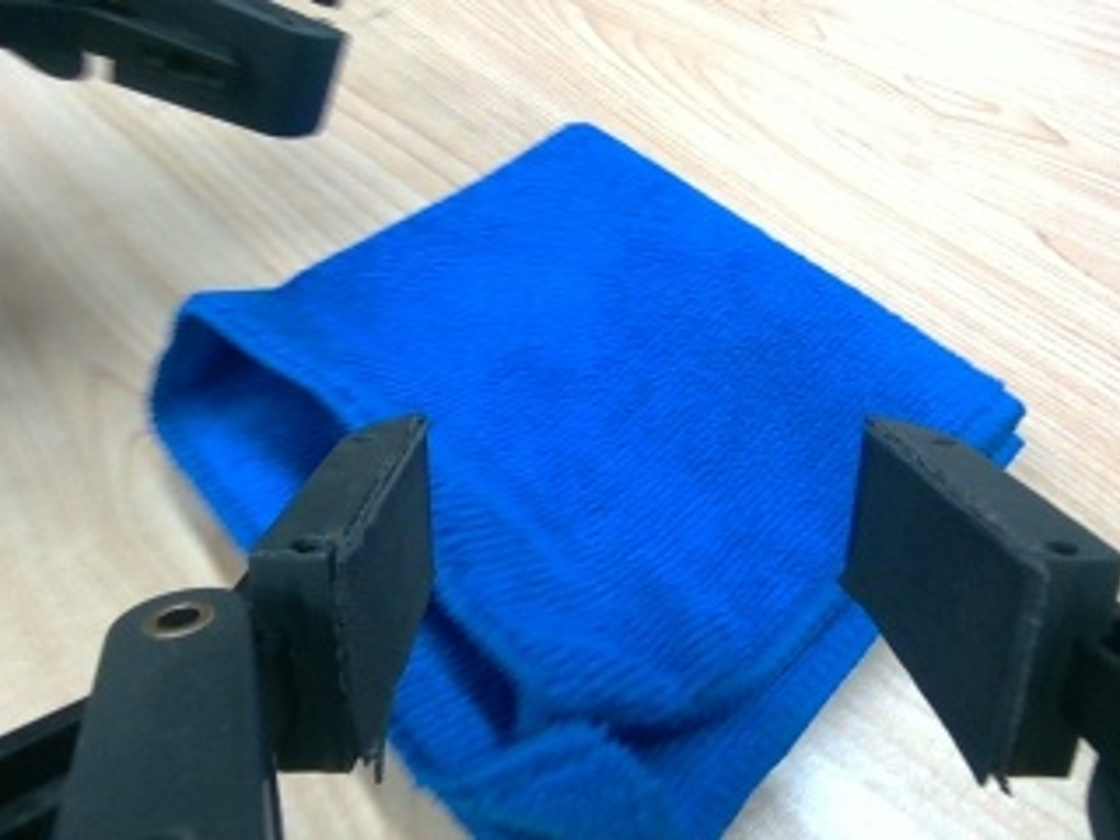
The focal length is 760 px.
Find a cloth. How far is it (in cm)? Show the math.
Location: (607, 400)
Edges: (296, 278), (836, 685)
Span in the image = sqrt((836 - 296)^2 + (685 - 278)^2) = 676 px
Real span ≈ 15.3 cm
Distance = focal length * real span / span in the image = 760 * 15.3 / 676 = 17.2 cm
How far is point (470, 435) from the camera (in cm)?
17.1
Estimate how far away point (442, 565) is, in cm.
14.3
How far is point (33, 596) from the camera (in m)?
0.17
